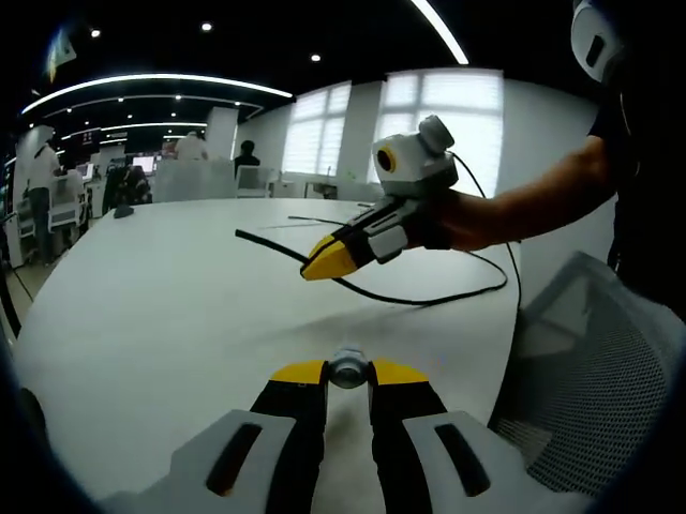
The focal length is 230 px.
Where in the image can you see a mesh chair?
(585, 374)

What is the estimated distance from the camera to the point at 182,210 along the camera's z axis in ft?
2.21

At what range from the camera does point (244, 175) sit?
255.5 cm

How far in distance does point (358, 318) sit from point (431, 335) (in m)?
0.09

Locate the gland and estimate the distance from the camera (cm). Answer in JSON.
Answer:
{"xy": [349, 365], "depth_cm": 11.2}

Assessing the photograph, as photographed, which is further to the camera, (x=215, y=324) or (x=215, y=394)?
(x=215, y=324)

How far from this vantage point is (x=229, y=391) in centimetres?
12.9

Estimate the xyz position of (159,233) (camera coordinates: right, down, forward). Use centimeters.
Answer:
(-45.1, -6.1, 40.7)

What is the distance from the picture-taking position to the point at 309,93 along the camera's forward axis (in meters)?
3.74

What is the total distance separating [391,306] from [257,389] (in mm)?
200

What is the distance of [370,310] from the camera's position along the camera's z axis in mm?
277

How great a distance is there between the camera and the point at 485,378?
17.1cm

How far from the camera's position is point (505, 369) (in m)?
0.18

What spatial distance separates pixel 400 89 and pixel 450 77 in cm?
77.7

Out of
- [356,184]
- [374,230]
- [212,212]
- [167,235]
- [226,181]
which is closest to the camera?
[374,230]

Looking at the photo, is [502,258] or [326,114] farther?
[326,114]

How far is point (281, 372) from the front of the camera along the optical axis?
8.9cm

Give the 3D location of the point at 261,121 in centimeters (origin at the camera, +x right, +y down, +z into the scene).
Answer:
(-232.0, -374.3, 502.4)
